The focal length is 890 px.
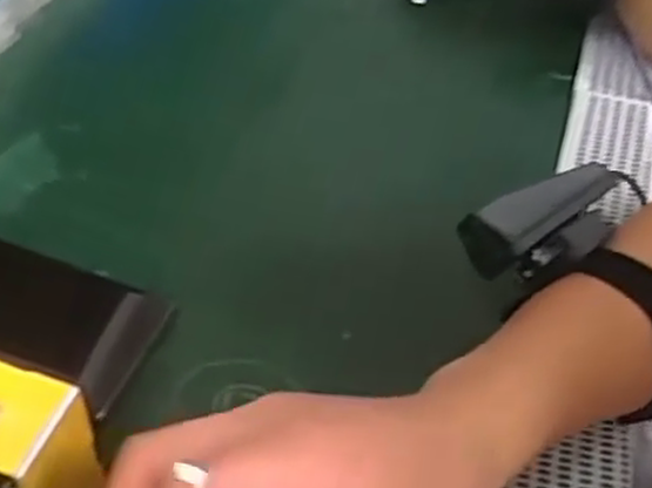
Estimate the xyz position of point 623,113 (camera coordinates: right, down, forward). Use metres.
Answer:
(0.188, -0.083, 0.565)

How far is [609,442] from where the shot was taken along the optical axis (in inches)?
14.35

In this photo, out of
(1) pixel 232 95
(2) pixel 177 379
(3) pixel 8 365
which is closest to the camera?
(3) pixel 8 365

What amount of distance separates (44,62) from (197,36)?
0.107m

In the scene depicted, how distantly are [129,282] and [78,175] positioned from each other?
8.7cm

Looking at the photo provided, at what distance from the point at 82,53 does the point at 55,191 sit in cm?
12.2

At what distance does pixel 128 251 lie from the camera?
1.521ft

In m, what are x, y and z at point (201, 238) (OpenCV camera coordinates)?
(-0.067, -0.003, 0.479)

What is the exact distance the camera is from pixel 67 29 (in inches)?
22.74

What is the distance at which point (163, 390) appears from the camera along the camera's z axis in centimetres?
41.1

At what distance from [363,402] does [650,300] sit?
0.470ft

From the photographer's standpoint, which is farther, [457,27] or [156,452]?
[457,27]

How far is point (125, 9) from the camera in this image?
601mm

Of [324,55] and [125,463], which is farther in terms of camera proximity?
[324,55]

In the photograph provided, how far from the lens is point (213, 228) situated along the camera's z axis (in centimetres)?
48.4

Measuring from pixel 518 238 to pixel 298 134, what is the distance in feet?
0.795

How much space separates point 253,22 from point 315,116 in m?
0.090

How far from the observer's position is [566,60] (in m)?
0.611

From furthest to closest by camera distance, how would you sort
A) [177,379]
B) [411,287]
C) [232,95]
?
[232,95] > [411,287] > [177,379]

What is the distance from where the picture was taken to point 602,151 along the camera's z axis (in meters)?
0.550

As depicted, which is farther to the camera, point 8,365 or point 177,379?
point 177,379

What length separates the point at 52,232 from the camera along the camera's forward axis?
0.464m

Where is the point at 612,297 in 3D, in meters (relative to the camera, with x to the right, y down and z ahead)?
(0.117, 0.022, 0.365)
